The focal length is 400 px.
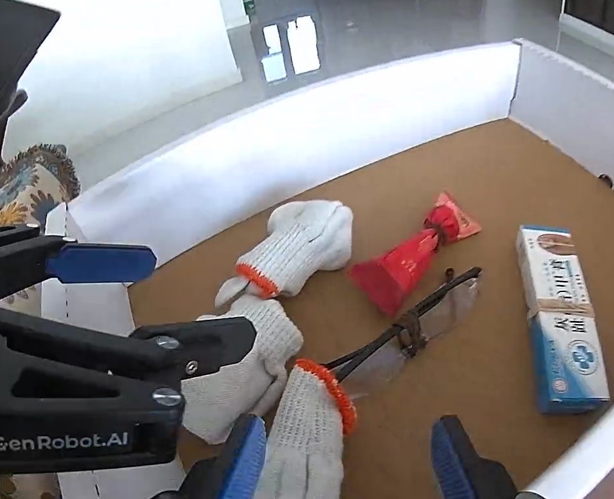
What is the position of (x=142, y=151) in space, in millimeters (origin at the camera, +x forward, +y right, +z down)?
(1551, -679, -423)

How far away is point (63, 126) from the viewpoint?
5.150 feet

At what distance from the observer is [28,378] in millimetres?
73

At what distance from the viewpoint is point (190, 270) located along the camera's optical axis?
302 millimetres

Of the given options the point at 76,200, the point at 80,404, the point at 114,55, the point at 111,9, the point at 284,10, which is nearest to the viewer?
the point at 80,404

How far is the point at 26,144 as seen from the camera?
5.037 ft

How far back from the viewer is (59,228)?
229 millimetres

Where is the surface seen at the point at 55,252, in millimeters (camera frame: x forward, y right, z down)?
(145, -105, -3)

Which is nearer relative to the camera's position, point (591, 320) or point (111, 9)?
point (591, 320)

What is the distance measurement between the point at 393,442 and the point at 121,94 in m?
1.856

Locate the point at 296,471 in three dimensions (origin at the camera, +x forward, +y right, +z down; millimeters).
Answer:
(157, -6, 95)

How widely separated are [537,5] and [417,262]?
3859mm

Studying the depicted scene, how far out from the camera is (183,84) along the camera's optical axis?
1.707m

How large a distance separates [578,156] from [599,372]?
0.246 metres

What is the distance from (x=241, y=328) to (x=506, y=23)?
3.030 m

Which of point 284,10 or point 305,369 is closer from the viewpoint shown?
point 305,369

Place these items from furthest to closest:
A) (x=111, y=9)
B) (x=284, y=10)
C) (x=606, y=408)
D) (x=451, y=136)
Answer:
(x=284, y=10) > (x=111, y=9) > (x=451, y=136) > (x=606, y=408)

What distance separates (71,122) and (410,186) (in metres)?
1.801

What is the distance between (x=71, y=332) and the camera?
95 millimetres

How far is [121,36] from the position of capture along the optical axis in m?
1.425

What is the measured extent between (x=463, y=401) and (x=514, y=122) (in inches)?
12.42

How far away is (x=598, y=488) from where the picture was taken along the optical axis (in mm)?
143
